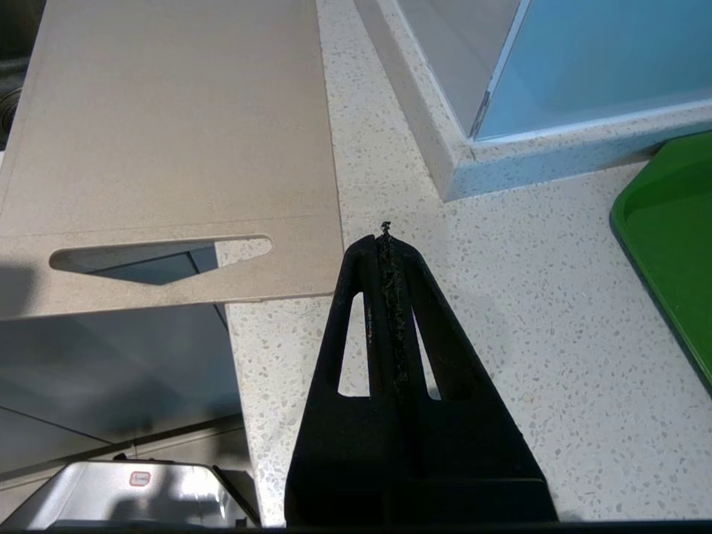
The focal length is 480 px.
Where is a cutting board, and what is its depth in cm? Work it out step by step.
Location: (171, 133)
Endpoints: (2, 162), (331, 137)
Span in pixels = √((331 − 2)² + (162 − 137)²) = 330 px
Actual span ≈ 25.2 cm
Distance = focal length × actual span ÷ span in pixels = 480 × 25.2 ÷ 330 = 36.7 cm
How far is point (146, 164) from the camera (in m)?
0.36
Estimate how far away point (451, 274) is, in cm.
33.6
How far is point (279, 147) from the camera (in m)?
0.38
